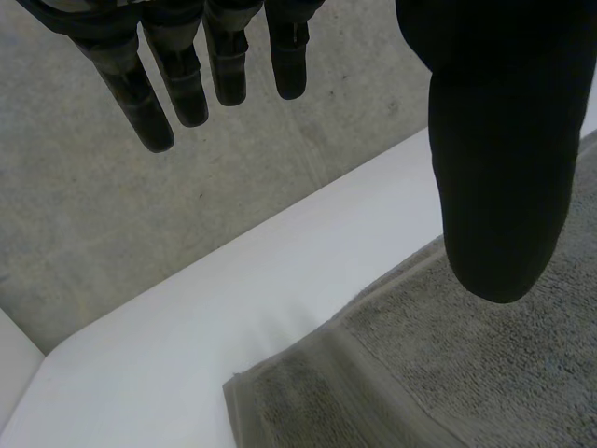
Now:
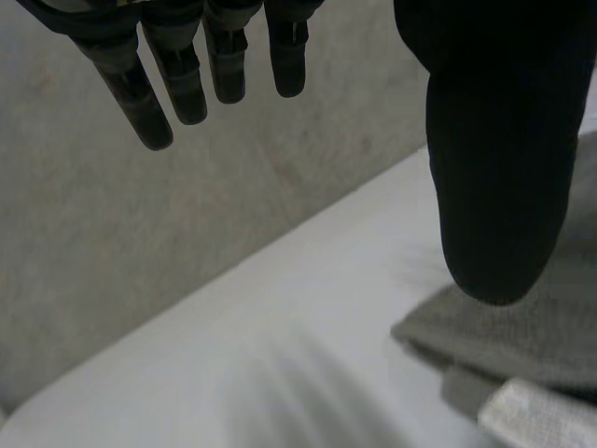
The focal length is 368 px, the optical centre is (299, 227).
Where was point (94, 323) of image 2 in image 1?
[123, 273]
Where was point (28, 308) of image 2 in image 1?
[61, 255]
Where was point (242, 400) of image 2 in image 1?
[271, 343]
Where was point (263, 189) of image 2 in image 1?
[288, 148]
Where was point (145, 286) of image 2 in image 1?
[171, 239]
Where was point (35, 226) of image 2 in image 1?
[68, 176]
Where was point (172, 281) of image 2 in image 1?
[196, 236]
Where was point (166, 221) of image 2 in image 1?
[192, 177]
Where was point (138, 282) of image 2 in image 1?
[164, 235]
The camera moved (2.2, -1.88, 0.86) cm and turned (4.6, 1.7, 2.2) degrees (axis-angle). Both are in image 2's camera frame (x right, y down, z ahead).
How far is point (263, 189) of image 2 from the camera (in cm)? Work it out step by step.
Same point in image 1: (288, 148)
Lens distortion: small
Corrected for the turn = (288, 148) rotated by (-4.6, -1.7, -2.2) degrees = (275, 179)
Parallax in x = 275 - 263 = 12 px
Pixels from centre = 275 - 299 = -24 px
Depth = (focal length * move right - pixels from centre * move ahead) / parallax = (368 * 2.2 - (-24) * 0.86) / 12 = (809.6 - (-20.64)) / 12 = 830.24 / 12 = 69.2 cm
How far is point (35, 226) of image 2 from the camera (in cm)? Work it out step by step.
Same point in image 1: (68, 176)
Lens distortion: small
Corrected for the turn = (68, 176) rotated by (-4.6, -1.7, -2.2) degrees = (53, 214)
Parallax in x = 53 - 35 = 18 px
Pixels from centre = 53 - 299 = -246 px
Depth = (focal length * move right - pixels from centre * move ahead) / parallax = (368 * 2.2 - (-246) * 0.86) / 18 = (809.6 - (-211.56)) / 18 = 1021.16 / 18 = 56.7 cm
